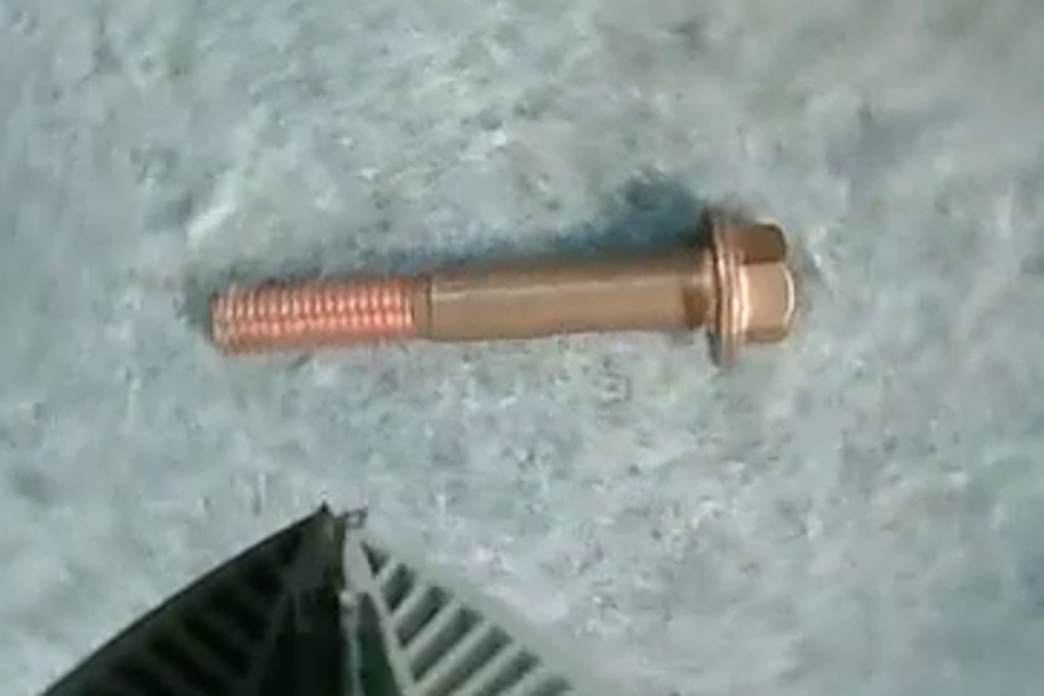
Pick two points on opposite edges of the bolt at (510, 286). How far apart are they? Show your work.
Physical size ≈ 7.5 cm
Opposite edges: (231, 286), (795, 286)
Size in the image = 795 - 231 = 564 px
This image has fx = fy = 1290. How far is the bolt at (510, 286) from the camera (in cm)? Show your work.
Depth = focal length · physical size / size in the image = 1290 · 7.5 / 564 = 17.2 cm
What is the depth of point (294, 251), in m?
0.176
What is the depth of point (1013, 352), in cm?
17.3
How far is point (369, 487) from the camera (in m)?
0.184
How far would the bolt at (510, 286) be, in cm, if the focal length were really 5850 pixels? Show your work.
Depth = focal length · physical size / size in the image = 5850 · 7.5 / 564 = 77.8 cm
